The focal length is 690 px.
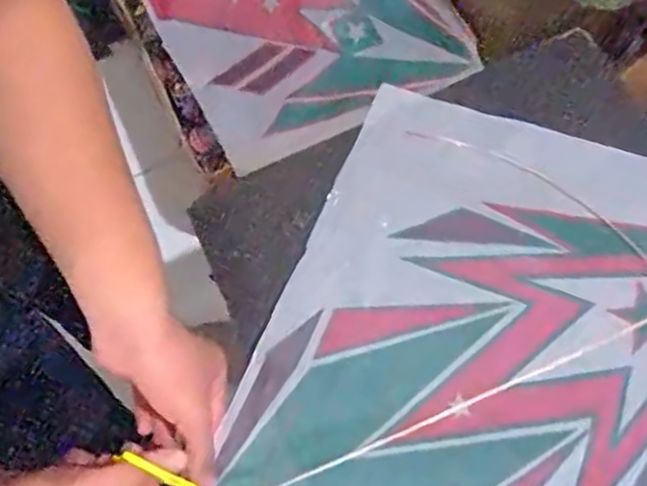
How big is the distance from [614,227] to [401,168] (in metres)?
0.18

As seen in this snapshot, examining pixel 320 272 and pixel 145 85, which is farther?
pixel 145 85

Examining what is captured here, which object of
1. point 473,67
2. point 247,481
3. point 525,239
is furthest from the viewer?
point 473,67

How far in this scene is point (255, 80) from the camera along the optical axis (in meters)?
0.92

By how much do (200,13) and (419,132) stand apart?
0.50m

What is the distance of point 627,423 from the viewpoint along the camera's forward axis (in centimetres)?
53.3

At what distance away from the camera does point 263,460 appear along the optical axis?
1.706 feet

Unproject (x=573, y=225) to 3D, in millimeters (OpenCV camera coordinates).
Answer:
(205, -15, 571)

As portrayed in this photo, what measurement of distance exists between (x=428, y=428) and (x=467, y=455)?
1.31 inches

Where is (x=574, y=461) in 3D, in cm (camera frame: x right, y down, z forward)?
(18.6, 16.1, 52.7)

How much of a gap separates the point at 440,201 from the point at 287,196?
0.13 meters

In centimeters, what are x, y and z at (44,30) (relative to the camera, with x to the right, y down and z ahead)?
(-14.9, -11.4, 35.7)

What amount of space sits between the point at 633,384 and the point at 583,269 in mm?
93

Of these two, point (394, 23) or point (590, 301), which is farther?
point (394, 23)

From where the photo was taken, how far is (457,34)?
0.92 meters

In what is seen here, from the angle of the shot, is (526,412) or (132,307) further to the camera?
(526,412)

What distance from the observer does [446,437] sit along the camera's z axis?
1.739 ft

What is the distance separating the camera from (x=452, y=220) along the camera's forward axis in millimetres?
575

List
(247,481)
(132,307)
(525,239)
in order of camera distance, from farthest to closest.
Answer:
(525,239)
(247,481)
(132,307)

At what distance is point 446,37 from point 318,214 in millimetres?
450

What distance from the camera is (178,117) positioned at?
0.93 m

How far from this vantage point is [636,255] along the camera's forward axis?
56.4 centimetres

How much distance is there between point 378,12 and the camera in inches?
36.72
